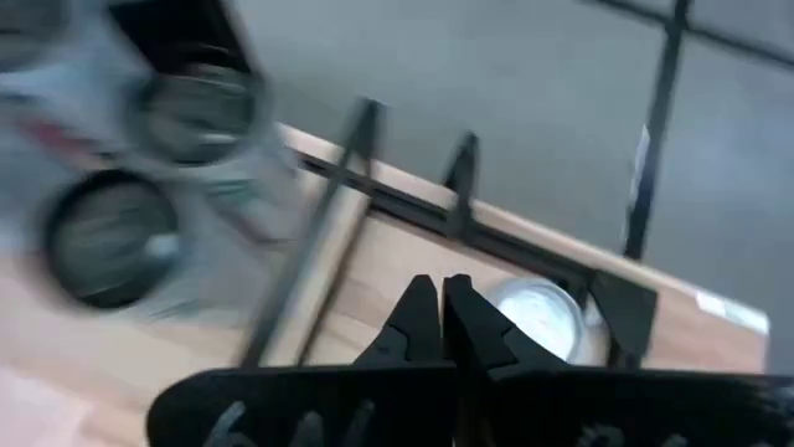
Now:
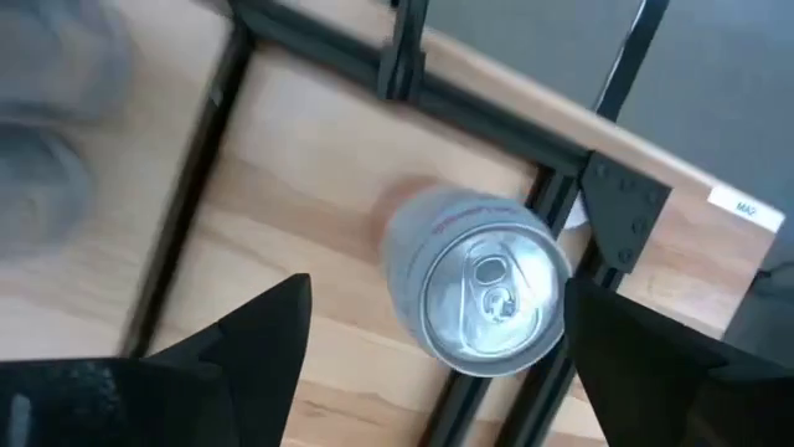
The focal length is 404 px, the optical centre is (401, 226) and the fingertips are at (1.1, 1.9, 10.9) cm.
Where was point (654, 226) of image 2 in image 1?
[655, 323]
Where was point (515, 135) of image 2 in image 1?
[539, 261]
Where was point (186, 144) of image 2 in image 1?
[335, 265]
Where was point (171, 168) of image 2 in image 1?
[325, 280]
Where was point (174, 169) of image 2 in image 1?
[326, 281]
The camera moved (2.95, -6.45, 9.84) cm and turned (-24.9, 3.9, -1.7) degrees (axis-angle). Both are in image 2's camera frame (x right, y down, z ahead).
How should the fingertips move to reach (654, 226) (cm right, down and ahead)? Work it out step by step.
Match in image 1: (655, 323)
Lens distortion: small
Without the rotation = (655, 323) rotated by (24.9, -3.9, 1.7) degrees = (615, 151)
Shift in y = 151 − 226 = -75 px
Pixels from centre = 151 − 226 = -75 px
Depth = (focal length × move down − pixels from centre × move ahead) / shift = (404 × (-6.45) − (-75) × 9.84) / (-75) = (-2605.8 − (-738)) / (-75) = -1867.8 / (-75) = 24.9 cm
Right of the camera ≈ 15.8 cm
Down from the camera ≈ 0.0 cm
From the fingertips = (right, down, depth) − fingertips = (15.8, 0.0, 24.9) − (1.1, 1.9, 10.9) = (14.7, -1.9, 14.0) cm
Would the fingertips close on that exact spot? no
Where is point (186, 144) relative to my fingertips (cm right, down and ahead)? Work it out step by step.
Match in image 1: (335, 265)
Lens distortion: small
Without the rotation = (335, 265) rotated by (24.9, -3.9, 1.7) degrees = (303, 80)
Shift in x = 303 − 186 = 117 px
Pixels from centre = 303 − 401 = -98 px
Depth = (focal length × move right − pixels from centre × move ahead) / shift = (404 × 2.95 − (-98) × 9.84) / 117 = (1191.8 − (-964.32)) / 117 = 2156.12 / 117 = 18.4 cm
Right of the camera = (x − centre x) × depth / focal length = (186 − 401) × 18.4 / 404 = -9.8 cm
Down from the camera = (y − centre y) × depth / focal length = (144 − 226) × 18.4 / 404 = -3.7 cm
From the fingertips = (right, down, depth) − fingertips = (-9.8, -3.7, 18.4) − (1.1, 1.9, 10.9) = (-10.9, -5.6, 7.5) cm
Would the fingertips close on that exact spot? no
